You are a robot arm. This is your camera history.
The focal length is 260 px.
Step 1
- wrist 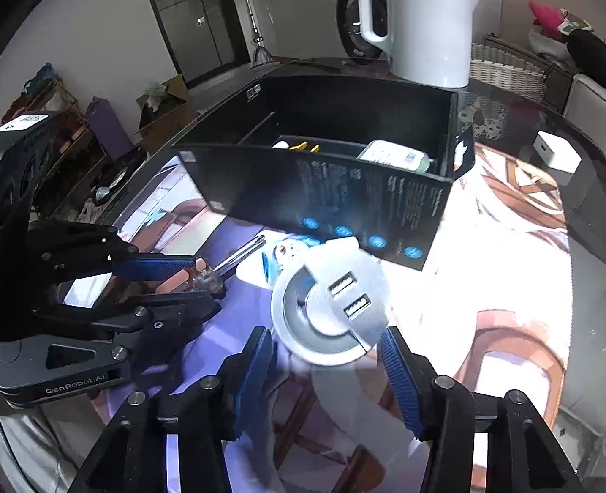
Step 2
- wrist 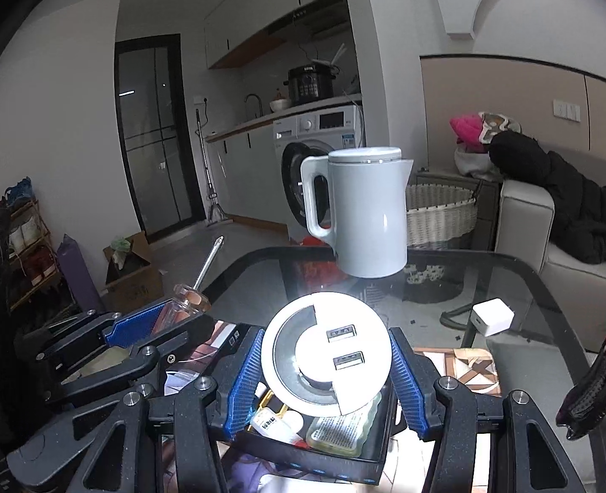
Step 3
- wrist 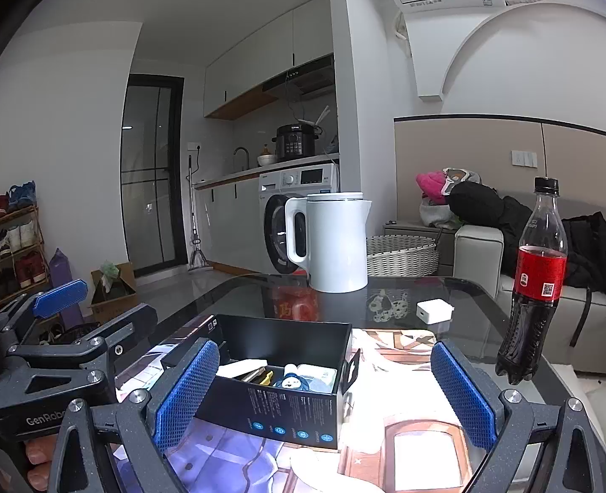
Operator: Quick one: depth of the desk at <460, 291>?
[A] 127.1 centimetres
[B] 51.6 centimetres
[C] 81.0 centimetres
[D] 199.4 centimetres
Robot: B
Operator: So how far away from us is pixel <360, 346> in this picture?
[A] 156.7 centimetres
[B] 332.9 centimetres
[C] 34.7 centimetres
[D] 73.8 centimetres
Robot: C
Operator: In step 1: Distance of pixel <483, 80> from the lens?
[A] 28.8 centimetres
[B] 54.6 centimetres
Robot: B
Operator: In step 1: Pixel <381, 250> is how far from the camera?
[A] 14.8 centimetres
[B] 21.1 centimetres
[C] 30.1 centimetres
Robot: A
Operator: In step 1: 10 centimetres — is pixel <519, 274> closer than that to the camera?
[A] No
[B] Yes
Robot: A
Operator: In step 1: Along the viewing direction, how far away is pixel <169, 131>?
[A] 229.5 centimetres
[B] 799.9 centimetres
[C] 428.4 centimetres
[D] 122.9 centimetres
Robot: D
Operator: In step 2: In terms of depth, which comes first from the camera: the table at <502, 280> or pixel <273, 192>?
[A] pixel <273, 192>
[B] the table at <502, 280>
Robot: B
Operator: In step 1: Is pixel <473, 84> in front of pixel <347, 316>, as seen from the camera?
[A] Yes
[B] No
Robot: B
